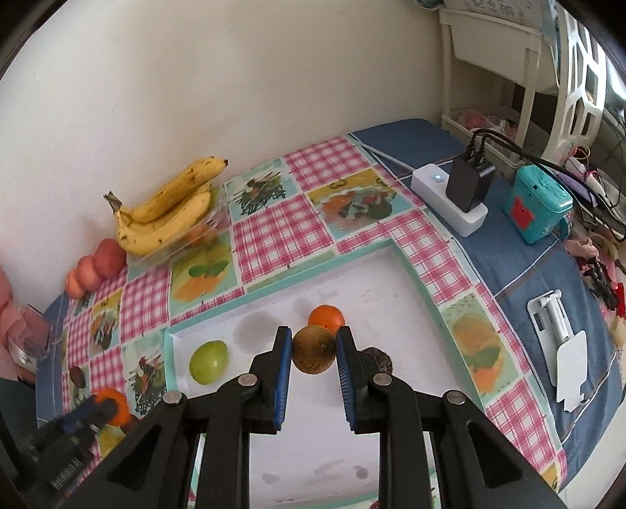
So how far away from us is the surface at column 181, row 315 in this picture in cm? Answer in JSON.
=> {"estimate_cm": 27.8}
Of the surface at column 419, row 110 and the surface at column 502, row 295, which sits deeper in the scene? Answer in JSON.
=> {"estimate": "surface at column 419, row 110"}
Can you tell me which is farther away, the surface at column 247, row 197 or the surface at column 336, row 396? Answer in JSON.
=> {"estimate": "surface at column 247, row 197"}
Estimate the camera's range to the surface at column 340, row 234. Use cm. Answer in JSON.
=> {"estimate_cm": 29.1}
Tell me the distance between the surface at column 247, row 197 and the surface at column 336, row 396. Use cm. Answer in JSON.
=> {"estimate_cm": 32.4}
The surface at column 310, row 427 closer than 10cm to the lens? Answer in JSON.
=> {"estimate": false}
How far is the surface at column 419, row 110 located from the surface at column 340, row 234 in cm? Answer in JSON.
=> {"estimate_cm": 38.3}
